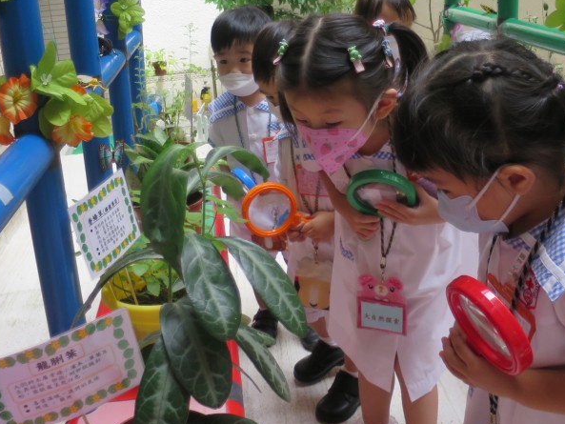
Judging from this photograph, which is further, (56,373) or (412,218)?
(412,218)

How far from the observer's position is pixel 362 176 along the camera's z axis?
4.35ft

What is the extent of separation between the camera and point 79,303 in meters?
1.47

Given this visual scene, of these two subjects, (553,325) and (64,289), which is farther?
(64,289)

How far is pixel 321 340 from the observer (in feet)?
7.13

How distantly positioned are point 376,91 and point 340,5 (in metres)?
2.96

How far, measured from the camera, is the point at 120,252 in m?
1.34

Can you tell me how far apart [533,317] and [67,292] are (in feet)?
3.03

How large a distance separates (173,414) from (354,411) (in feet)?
3.38

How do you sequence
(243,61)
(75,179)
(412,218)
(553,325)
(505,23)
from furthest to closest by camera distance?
1. (75,179)
2. (243,61)
3. (505,23)
4. (412,218)
5. (553,325)

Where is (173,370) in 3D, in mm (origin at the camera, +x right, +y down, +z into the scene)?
(-173, 251, 1094)

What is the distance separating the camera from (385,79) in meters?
1.41

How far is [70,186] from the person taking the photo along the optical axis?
12.6 ft

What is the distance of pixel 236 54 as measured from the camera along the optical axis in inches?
85.6

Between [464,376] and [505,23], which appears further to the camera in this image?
[505,23]

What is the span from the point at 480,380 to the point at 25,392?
2.09ft

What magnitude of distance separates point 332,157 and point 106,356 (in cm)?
63

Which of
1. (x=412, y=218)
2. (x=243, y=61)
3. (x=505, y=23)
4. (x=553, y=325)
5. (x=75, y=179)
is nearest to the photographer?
(x=553, y=325)

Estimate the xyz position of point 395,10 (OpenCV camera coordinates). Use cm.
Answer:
(39, -69, 226)

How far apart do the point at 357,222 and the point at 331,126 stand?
0.22m

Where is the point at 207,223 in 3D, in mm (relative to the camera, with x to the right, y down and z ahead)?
(-199, 29, 1798)

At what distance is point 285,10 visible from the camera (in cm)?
607

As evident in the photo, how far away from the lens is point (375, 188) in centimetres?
139
